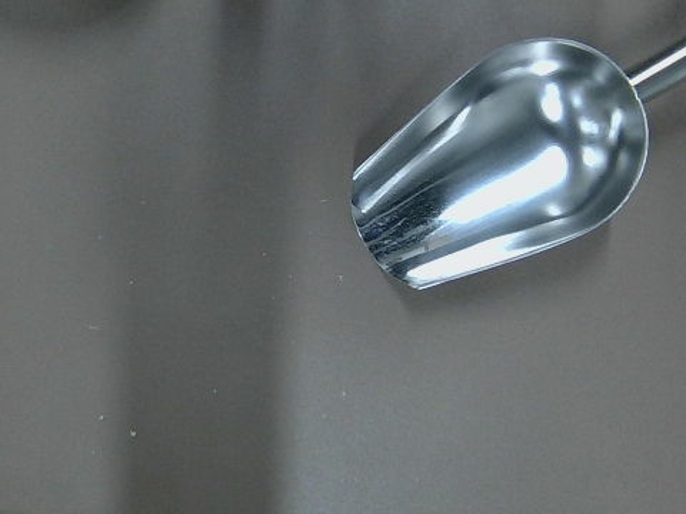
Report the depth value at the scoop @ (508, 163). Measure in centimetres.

33 centimetres

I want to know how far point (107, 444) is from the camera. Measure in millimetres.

365 millimetres

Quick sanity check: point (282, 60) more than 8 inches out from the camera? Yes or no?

Yes

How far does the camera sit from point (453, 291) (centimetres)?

36 centimetres

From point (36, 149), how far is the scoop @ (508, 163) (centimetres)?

25 centimetres

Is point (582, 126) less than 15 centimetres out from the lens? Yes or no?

No

